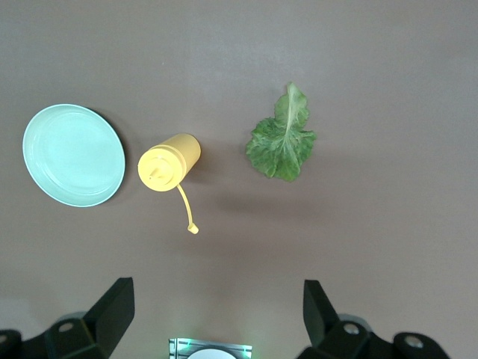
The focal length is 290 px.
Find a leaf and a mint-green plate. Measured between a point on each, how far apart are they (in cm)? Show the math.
Leaf: at (279, 147), depth ≈ 52.8 cm
Mint-green plate: at (73, 153), depth ≈ 56.3 cm
Offset in the image plane ≈ 39.9 cm
Depth offset = 56.3 - 52.8 = 3.5 cm
Distance = √(offset in the image plane² + depth offset²) = √(39.9² + 3.5²) = 40.1 cm
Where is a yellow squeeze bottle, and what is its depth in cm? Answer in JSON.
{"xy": [165, 164], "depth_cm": 38.6}
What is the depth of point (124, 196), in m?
0.589
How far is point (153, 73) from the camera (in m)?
0.519
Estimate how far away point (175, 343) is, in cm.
68.6
